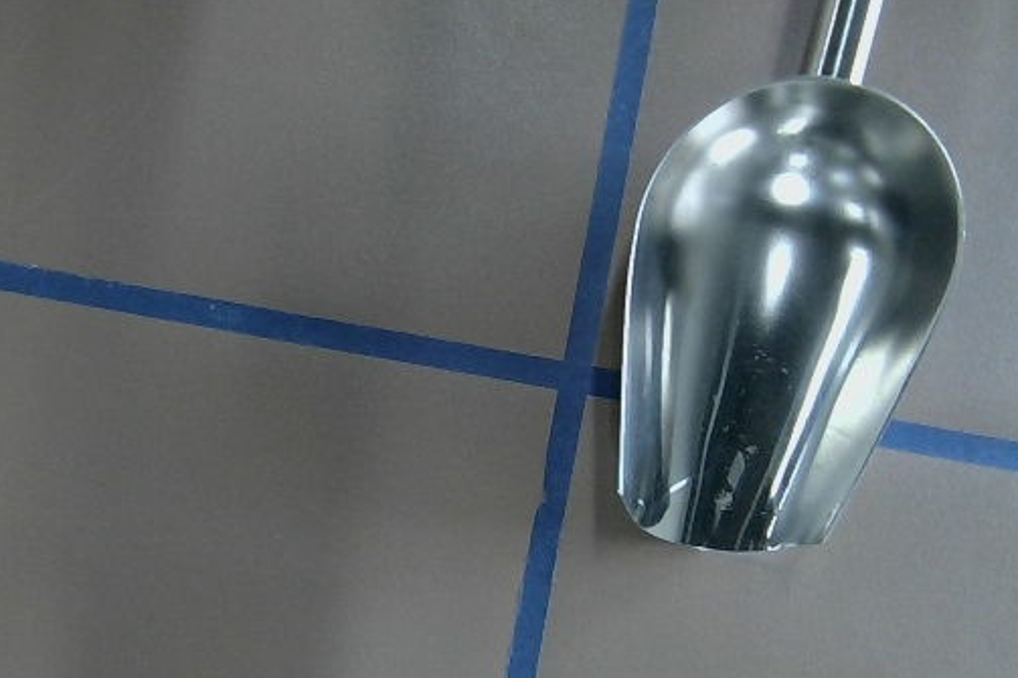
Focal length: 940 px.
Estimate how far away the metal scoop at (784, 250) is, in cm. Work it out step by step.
Real size ≈ 9.6 cm
Endpoints: (642, 198), (940, 308)
Apparent size = √((940 - 642)² + (308 - 198)²) = 318 px
Depth = focal length × real size / apparent size = 940 × 9.6 / 318 = 28.4 cm
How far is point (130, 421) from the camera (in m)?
0.32
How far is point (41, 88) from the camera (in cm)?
31.9
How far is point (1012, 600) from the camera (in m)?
0.32
